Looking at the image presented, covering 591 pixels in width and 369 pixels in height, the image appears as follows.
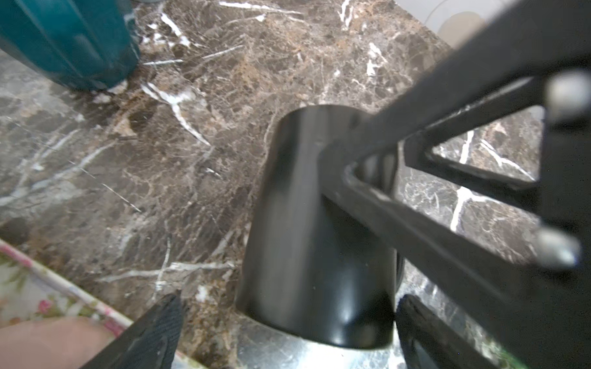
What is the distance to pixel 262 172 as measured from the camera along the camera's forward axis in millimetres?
174

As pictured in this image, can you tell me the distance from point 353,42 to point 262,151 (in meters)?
0.162

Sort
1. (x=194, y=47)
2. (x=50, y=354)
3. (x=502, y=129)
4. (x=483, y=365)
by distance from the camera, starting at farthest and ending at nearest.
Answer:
(x=502, y=129), (x=194, y=47), (x=50, y=354), (x=483, y=365)

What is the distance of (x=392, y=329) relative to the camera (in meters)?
0.096

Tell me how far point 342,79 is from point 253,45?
9.2 centimetres

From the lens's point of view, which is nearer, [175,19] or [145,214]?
[145,214]

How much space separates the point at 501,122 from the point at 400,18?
166 millimetres

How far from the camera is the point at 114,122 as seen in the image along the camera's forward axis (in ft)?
0.517

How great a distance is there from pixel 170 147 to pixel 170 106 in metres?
0.034

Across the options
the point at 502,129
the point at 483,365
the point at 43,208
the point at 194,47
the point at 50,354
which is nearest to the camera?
the point at 483,365

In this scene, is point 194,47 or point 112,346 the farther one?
point 194,47

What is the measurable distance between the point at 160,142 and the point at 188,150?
2.1 cm

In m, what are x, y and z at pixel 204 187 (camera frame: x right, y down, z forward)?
(-0.068, 0.002, 0.160)

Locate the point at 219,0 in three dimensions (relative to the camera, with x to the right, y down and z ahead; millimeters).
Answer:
(-76, -171, 213)

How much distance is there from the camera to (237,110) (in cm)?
18.4

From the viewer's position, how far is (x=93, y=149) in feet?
0.489

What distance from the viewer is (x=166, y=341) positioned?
3.25 inches

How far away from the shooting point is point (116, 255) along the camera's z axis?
135 mm

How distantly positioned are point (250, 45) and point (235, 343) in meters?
0.229

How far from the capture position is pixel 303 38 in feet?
0.737

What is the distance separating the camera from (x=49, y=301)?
0.119m

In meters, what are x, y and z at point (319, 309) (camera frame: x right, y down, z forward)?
(0.009, 0.045, 0.086)

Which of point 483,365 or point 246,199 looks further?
point 246,199
